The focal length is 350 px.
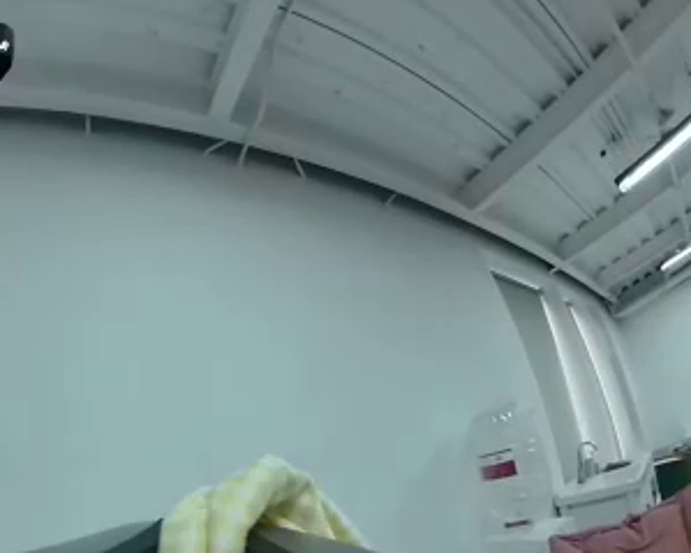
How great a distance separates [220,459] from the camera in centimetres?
84.7

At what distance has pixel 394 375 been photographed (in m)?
1.478

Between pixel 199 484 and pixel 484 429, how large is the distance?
1113 mm

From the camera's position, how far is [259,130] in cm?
164.6

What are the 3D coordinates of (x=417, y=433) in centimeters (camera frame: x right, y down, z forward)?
(31.7, 60.9, 137.7)

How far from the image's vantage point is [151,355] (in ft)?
2.950

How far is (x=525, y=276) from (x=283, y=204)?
8.358ft

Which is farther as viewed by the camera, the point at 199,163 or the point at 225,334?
the point at 199,163

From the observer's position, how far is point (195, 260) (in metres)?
1.208

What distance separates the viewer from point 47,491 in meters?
0.512

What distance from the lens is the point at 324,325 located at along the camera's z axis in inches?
55.19

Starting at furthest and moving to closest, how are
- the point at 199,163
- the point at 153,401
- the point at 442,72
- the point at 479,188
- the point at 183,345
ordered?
the point at 479,188 → the point at 442,72 → the point at 199,163 → the point at 183,345 → the point at 153,401

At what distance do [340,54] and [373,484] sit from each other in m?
1.852

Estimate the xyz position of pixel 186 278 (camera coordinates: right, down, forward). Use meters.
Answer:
(-0.542, -0.007, 1.136)

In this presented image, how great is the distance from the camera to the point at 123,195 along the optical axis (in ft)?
3.923

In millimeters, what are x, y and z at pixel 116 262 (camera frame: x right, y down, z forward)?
(-744, -77, 1008)

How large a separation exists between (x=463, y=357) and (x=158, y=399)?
1.553 metres

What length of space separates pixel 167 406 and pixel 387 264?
1.362m

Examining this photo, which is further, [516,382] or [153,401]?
[516,382]

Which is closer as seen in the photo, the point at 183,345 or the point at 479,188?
the point at 183,345

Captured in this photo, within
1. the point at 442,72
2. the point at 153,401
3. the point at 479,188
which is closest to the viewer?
the point at 153,401

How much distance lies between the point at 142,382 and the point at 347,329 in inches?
33.78

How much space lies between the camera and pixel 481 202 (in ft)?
8.567
